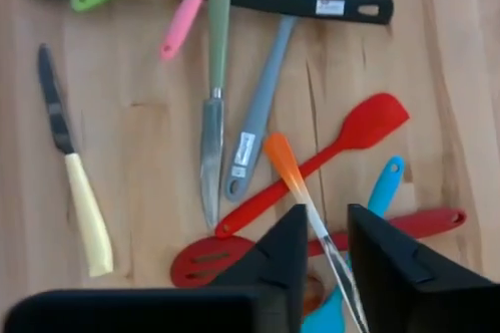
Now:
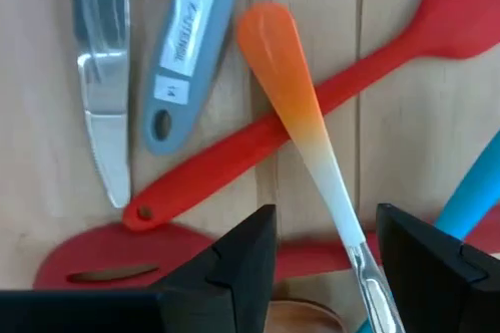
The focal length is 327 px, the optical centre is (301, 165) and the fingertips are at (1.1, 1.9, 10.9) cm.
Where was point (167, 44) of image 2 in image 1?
[237, 154]
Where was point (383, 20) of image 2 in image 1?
[326, 135]
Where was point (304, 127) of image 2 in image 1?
[294, 183]
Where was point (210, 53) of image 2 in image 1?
[254, 156]
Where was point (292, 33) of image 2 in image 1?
[287, 145]
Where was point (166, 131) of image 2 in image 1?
[235, 190]
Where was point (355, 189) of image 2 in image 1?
[323, 212]
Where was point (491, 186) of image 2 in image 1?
[381, 201]
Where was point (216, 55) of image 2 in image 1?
[256, 156]
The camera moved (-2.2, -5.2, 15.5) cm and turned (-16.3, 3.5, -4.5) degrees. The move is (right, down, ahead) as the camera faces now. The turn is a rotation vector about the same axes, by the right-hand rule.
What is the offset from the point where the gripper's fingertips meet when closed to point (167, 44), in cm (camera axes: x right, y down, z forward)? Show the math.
In image 1: (237, 154)
Lens distortion: small
Corrected for the turn = (237, 154) rotated by (16.3, -3.5, 4.5) degrees = (217, 50)
Parallax in x = 217 - 167 = 50 px
Pixels from centre = 217 - 301 = -84 px
Depth = (focal length * move right - pixels from centre * move ahead) / parallax = (327 * (-2.2) - (-84) * 15.5) / 50 = (-719.4 - (-1302)) / 50 = 582.6 / 50 = 11.7 cm
Right of the camera = (x - centre x) * depth / focal length = (167 - 301) * 11.7 / 327 = -4.8 cm
Down from the camera = (y - centre y) * depth / focal length = (44 - 165) * 11.7 / 327 = -4.3 cm
From the fingertips = (right, down, depth) - fingertips = (-4.8, -4.3, 11.7) - (1.1, 1.9, 10.9) = (-5.9, -6.2, 0.8) cm
Between the fingers? no
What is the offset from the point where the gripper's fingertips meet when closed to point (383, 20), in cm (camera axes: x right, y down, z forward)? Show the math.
In image 1: (326, 135)
Lens distortion: small
Corrected for the turn = (326, 135) rotated by (16.3, -3.5, 4.5) degrees = (313, 38)
Parallax in x = 313 - 383 = -70 px
Pixels from centre = 313 - 301 = 12 px
Depth = (focal length * move right - pixels from centre * move ahead) / parallax = (327 * (-2.2) - 12 * 15.5) / (-70) = (-719.4 - 186) / (-70) = -905.4 / (-70) = 12.9 cm
Right of the camera = (x - centre x) * depth / focal length = (383 - 301) * 12.9 / 327 = 3.2 cm
Down from the camera = (y - centre y) * depth / focal length = (20 - 165) * 12.9 / 327 = -5.7 cm
From the fingertips = (right, down, depth) - fingertips = (3.2, -5.7, 12.9) - (1.1, 1.9, 10.9) = (2.1, -7.6, 2.0) cm
Between the fingers? no
